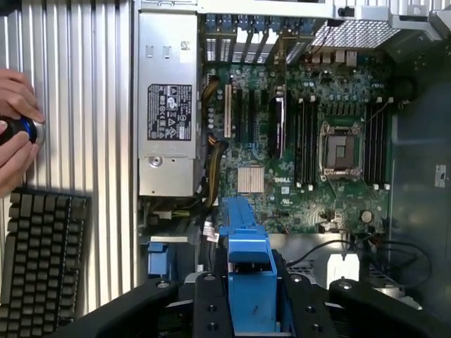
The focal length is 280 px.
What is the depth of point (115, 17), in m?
0.471
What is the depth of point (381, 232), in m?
0.488
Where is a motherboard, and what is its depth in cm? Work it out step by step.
Location: (307, 155)
Edge pixels: (298, 65), (302, 232)
Size in pixels = sqrt((302 - 298)**2 + (232 - 65)**2) = 167 px
Actual size ~ 28.7 cm
Depth = focal length * actual size / size in pixels = 280 * 28.7 / 167 = 48.1 cm
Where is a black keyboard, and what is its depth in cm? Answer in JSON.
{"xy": [43, 246], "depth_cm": 45.7}
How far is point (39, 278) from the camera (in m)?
0.456
